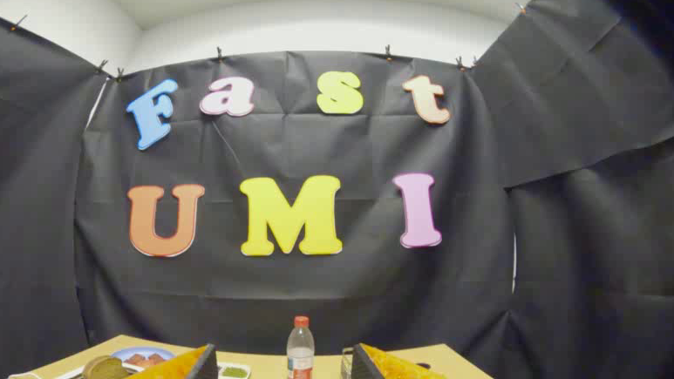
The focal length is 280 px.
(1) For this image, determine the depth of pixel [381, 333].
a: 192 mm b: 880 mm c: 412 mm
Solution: b
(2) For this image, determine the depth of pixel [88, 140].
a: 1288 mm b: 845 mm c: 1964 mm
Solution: b
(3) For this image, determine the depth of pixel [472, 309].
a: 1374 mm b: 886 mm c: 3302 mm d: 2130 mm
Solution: b
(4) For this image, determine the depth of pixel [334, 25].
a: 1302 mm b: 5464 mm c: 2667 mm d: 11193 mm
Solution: a
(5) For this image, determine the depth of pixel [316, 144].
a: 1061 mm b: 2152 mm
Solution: a
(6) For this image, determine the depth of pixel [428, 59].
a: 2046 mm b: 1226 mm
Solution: b
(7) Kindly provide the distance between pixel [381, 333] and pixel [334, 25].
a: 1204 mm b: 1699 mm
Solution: b
